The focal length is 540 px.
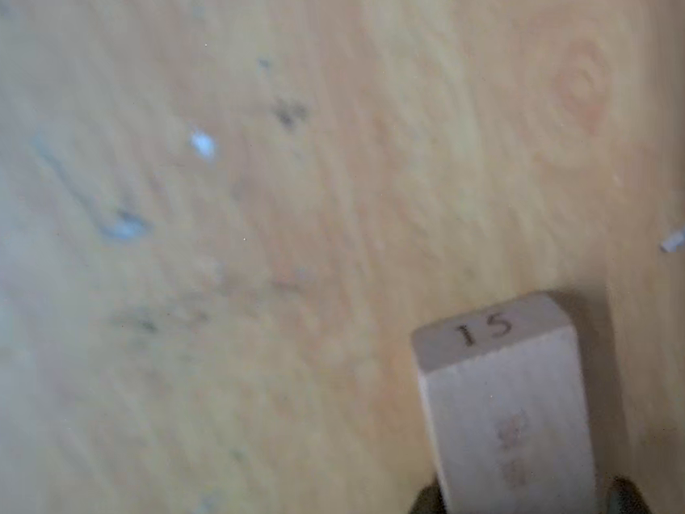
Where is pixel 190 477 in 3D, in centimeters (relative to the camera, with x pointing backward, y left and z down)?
(-9.5, 2.1, 3.0)

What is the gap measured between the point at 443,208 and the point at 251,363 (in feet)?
0.119

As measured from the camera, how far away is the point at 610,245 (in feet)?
0.290

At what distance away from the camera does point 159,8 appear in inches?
3.10

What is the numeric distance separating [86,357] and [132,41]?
0.134 ft

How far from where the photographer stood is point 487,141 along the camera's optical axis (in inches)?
3.28

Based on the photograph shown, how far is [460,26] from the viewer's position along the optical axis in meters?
0.079

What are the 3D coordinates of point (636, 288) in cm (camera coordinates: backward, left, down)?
(-9.1, -5.4, 0.6)

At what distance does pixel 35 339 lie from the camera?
3.52 inches

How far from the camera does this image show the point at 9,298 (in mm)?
88

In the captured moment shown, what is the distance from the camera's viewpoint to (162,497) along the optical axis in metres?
0.096

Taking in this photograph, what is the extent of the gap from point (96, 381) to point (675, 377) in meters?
0.097

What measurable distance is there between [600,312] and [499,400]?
0.027 metres

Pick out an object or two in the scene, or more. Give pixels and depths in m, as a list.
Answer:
- pale plank (502, 393): 0.080 m

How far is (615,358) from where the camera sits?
3.70 inches
